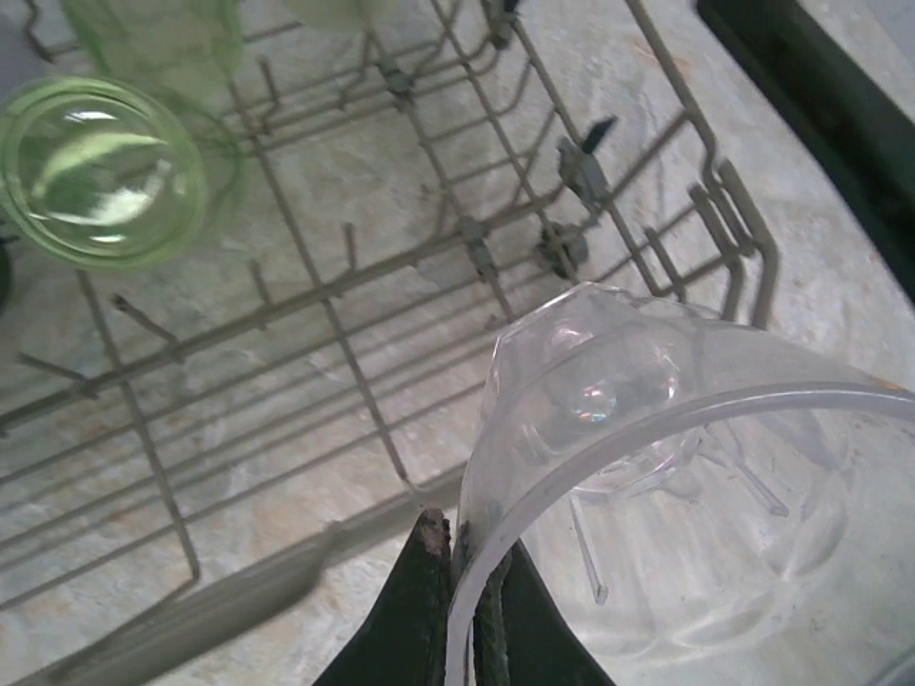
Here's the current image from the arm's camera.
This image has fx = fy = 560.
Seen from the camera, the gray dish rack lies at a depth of 362 millimeters.
